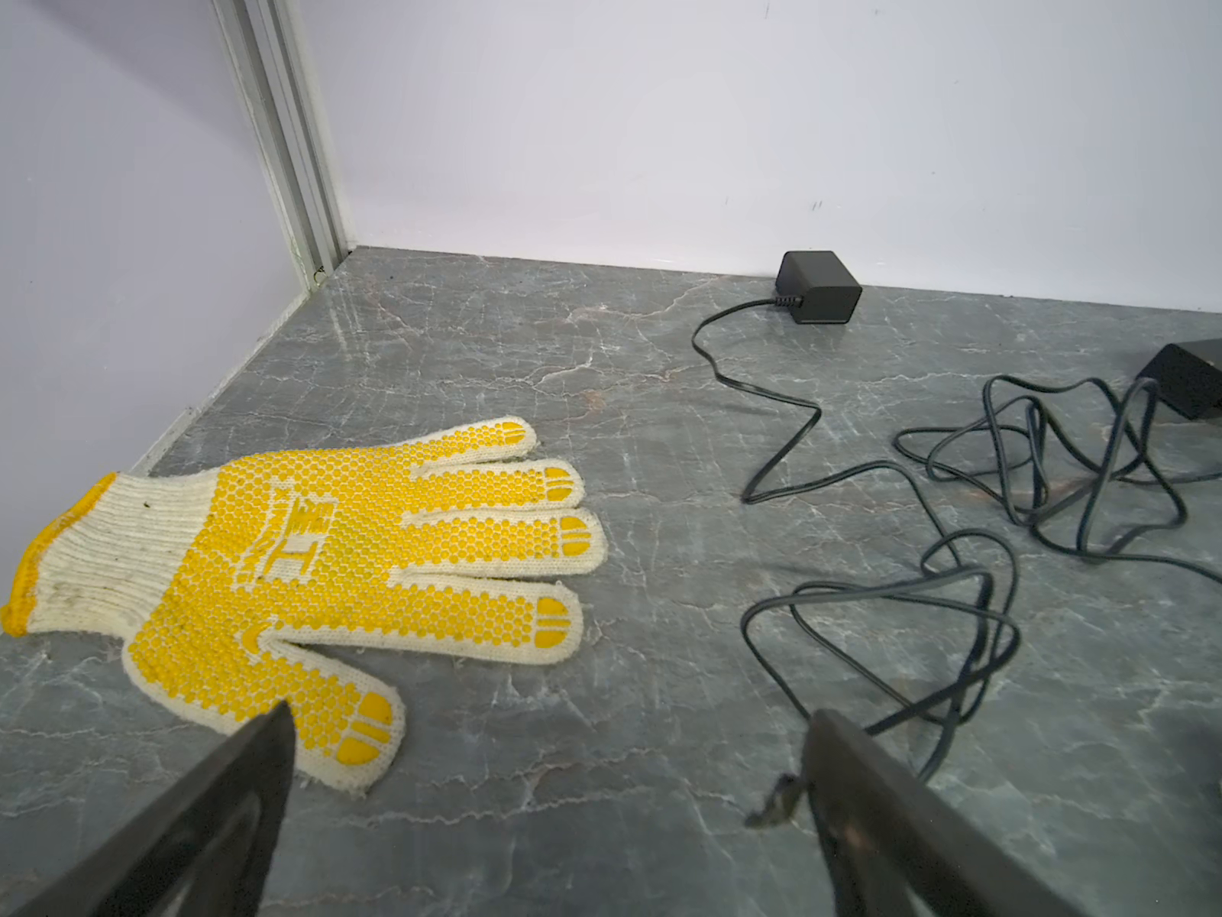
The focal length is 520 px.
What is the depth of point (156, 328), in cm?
32.3
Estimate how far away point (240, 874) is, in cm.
8.2
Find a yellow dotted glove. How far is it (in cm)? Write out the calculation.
Location: (347, 573)
Edge pixels: (284, 452), (334, 788)
Size in the image = sqrt((334 - 284)**2 + (788 - 452)**2) = 340 px
Real size ~ 13.9 cm
Depth = focal length * real size / size in the image = 520 * 13.9 / 340 = 21.3 cm
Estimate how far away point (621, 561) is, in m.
0.225
